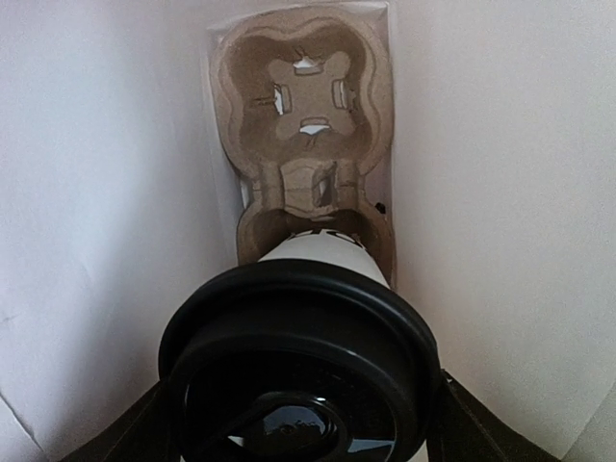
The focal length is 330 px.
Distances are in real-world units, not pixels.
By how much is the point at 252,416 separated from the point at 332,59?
0.568 feet

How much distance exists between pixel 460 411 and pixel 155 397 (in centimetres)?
8.1

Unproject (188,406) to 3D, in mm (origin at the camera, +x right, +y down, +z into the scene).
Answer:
(-30, 48, 77)

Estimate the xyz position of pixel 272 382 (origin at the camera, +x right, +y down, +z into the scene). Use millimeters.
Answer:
(-7, 37, 75)

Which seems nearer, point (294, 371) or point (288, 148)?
point (294, 371)

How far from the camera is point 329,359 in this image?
0.226 feet

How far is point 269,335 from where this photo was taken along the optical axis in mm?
70

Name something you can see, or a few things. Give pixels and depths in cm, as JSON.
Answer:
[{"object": "cardboard carrier", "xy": [303, 77], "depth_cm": 17.3}]

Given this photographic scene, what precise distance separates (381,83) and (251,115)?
75 millimetres

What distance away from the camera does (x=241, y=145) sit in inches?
7.19

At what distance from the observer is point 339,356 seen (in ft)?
0.225

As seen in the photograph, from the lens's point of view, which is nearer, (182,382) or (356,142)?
(182,382)

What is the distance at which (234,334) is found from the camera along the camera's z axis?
7.1 centimetres

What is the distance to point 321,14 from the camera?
0.526 feet

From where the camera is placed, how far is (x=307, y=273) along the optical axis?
81 mm

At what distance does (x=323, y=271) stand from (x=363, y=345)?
0.020 meters

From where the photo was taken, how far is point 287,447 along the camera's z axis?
0.078 metres
